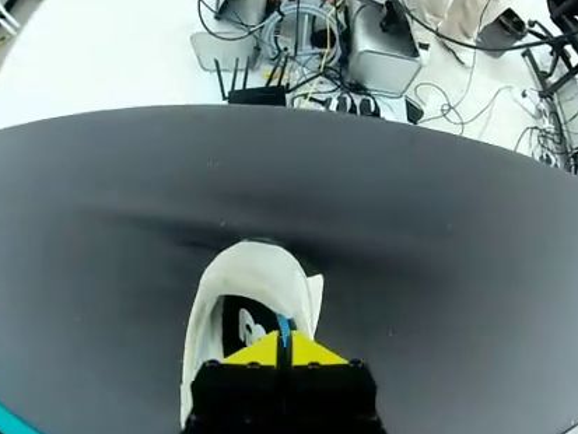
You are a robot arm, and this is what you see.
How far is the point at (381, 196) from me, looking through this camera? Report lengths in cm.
Around 25.5cm.
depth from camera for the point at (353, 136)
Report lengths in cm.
Maybe 26.6cm.
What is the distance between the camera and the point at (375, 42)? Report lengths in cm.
Close to 79.6cm.
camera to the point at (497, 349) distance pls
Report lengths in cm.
I'd say 22.8cm.
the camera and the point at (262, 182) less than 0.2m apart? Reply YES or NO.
NO
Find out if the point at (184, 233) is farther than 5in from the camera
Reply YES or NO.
YES
